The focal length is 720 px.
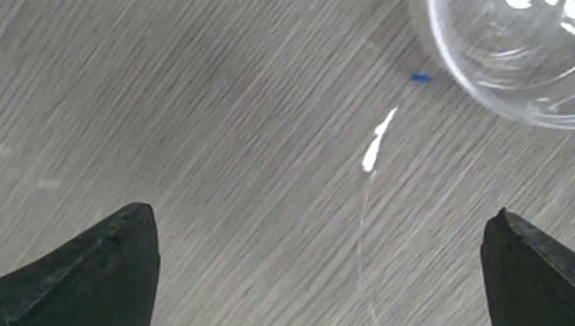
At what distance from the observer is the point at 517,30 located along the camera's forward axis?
0.261 m

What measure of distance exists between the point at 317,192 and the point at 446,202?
51mm

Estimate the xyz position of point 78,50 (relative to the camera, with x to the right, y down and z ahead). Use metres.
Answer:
(-0.077, -0.042, 0.270)

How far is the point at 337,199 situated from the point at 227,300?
0.062 metres

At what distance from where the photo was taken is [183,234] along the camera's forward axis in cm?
28.8

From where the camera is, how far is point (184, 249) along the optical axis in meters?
0.290

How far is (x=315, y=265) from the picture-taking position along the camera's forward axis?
0.950 feet

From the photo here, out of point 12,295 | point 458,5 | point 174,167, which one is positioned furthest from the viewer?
point 174,167

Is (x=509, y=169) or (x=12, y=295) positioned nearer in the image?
(x=12, y=295)

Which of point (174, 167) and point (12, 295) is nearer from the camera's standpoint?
point (12, 295)

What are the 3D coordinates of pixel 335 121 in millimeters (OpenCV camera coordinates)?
(19, -16, 273)

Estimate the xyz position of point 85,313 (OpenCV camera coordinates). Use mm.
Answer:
(-30, 22, 109)

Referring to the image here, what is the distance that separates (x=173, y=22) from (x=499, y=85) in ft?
0.407

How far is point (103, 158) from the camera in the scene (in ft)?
0.920

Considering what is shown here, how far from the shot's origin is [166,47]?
26.8 cm

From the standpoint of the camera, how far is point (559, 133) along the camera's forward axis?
27.2 centimetres

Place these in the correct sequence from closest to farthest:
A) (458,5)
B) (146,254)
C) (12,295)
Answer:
(12,295) < (146,254) < (458,5)

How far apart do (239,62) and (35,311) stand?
0.606 feet

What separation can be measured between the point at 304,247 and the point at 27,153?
4.44 inches

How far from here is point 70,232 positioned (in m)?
0.289

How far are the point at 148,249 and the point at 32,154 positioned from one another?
0.153 metres

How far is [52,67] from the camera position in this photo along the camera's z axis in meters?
0.272
